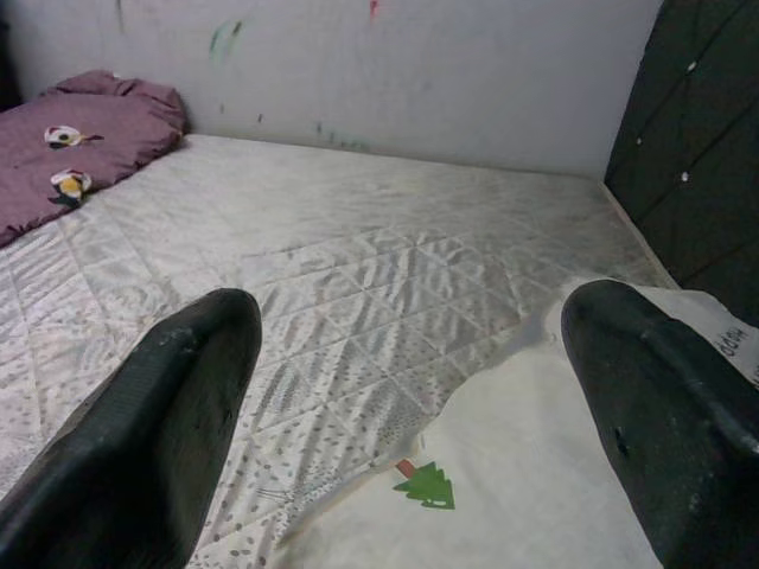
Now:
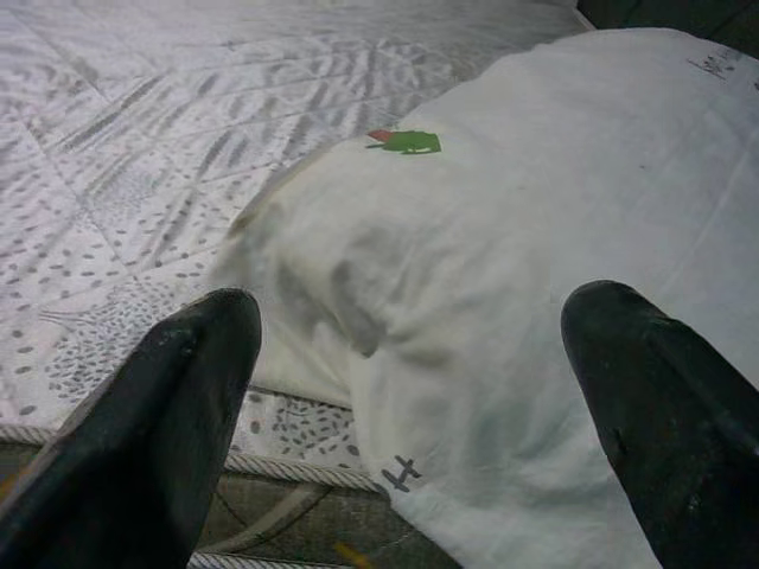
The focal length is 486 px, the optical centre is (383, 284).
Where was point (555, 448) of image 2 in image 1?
out of view
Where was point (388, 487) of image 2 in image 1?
out of view
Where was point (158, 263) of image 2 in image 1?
[217, 537]
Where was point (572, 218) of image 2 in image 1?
out of view
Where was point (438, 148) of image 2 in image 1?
[450, 502]
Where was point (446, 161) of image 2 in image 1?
[456, 522]
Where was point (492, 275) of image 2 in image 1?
out of view
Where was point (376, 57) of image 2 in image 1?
[416, 258]
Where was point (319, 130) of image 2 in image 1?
[361, 361]
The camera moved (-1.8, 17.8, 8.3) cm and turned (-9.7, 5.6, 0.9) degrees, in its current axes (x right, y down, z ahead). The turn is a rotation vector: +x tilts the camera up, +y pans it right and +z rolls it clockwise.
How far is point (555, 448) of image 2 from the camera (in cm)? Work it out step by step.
Match in image 1: out of view, so can't triangulate
Depth by eye ~ 22.2 cm
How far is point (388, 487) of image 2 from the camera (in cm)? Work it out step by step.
Match in image 1: out of view, so can't triangulate
Depth by eye ~ 27.2 cm
